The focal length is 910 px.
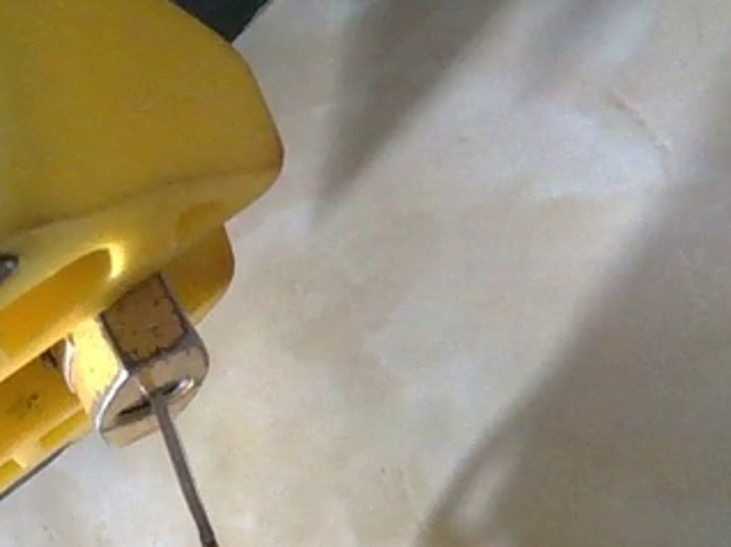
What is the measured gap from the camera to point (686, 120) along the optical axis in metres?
0.09

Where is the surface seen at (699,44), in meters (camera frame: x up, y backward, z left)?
(0.022, -0.091, -0.031)

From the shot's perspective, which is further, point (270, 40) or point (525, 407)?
point (270, 40)

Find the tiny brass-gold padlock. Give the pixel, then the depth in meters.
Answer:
(141, 355), 0.078 meters

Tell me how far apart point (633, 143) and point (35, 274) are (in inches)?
2.36

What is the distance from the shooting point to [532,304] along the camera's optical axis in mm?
97

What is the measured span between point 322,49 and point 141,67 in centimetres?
6.2

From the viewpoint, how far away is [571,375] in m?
0.09

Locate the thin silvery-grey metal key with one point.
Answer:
(194, 509)

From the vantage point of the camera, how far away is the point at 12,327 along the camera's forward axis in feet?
0.23

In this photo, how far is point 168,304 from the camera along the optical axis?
8.0 cm

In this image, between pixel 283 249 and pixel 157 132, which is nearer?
pixel 157 132

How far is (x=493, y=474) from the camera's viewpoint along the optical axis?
9.5 centimetres

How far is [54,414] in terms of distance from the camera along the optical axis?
99 mm

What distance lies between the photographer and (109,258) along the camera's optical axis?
7.0cm

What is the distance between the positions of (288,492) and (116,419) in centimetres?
3.3

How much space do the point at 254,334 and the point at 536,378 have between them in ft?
0.15

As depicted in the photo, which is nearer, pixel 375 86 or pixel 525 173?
pixel 525 173

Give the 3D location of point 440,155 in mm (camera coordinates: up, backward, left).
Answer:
(14, -111, -9)
